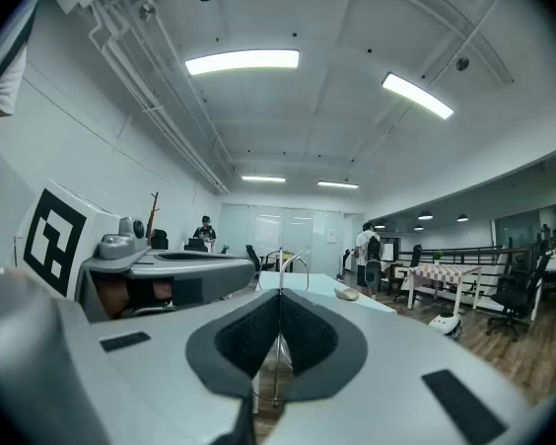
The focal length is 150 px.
- camera depth of point x=232, y=212: 482 cm
- point x=241, y=98 camera distance: 223 cm
- point x=371, y=115 depth estimate: 226 cm
